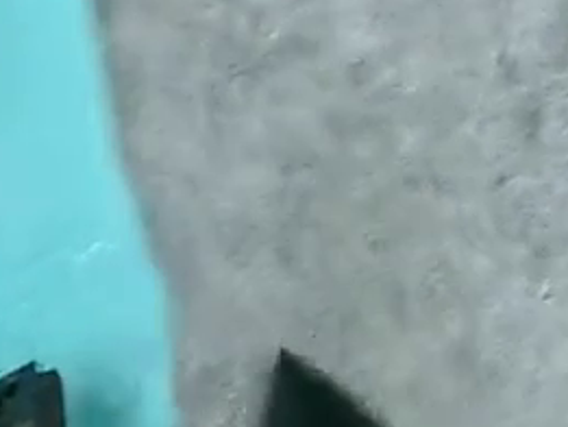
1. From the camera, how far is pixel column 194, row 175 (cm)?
18.4
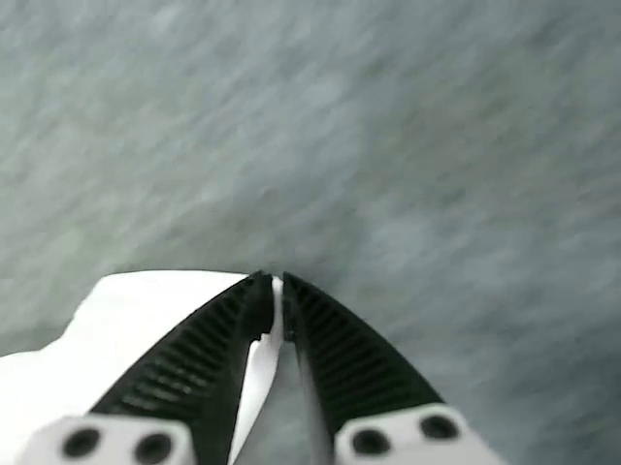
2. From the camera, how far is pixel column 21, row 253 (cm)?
20.6
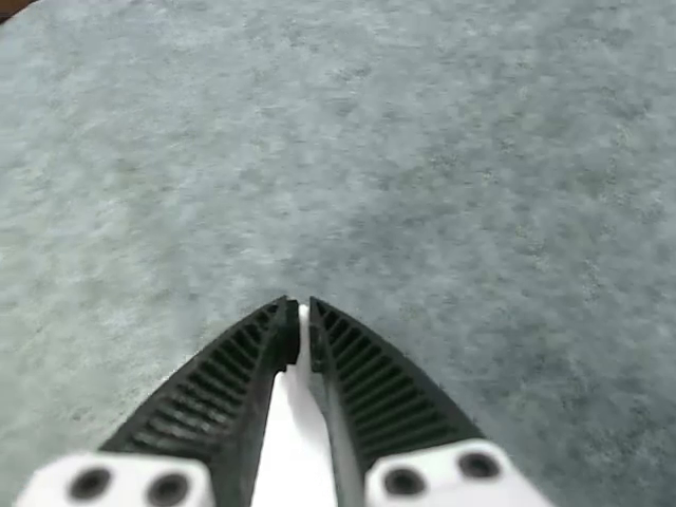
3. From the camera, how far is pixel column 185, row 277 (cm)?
20.0
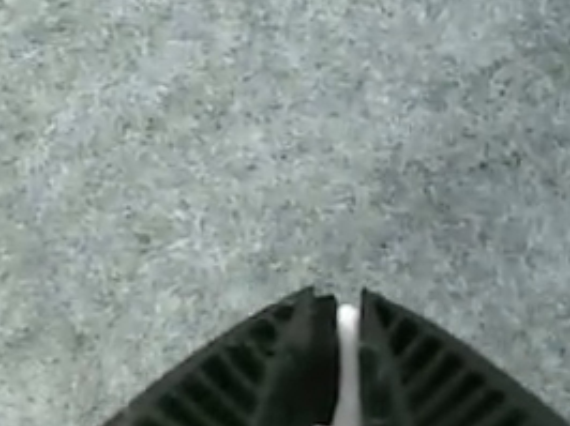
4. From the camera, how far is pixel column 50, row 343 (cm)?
21.8
